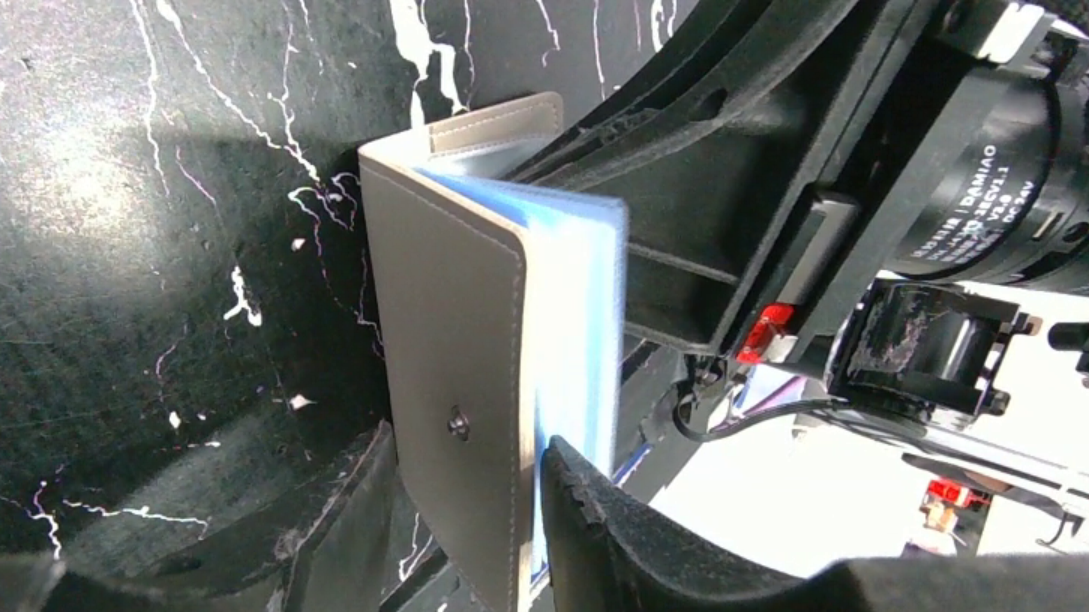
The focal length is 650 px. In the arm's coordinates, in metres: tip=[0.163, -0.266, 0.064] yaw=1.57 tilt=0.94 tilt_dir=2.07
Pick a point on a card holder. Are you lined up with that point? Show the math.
Card holder: at (456, 345)
Going straight down, the gripper lands at: (462, 443)
Offset right in the image ≈ 0.005 m
Offset up in the image ≈ 0.021 m
Image right, in the arm's axes = (cos(yaw), sin(yaw)) = (cos(1.57), sin(1.57)) = (0.001, 1.000)
Image up, in the arm's axes = (-sin(yaw), cos(yaw)) = (-1.000, 0.001)
Move = offset right × image right + offset up × image up = 0.005 × (0.001, 1.000) + 0.021 × (-1.000, 0.001) = (-0.021, 0.005) m
Target = tip + move = (0.163, -0.266) + (-0.021, 0.005) = (0.142, -0.261) m
Length of the move = √((-0.021)² + 0.005²) = 0.022 m
Lined up (within 0.02 m)? 0.022 ≥ 0.02, so no
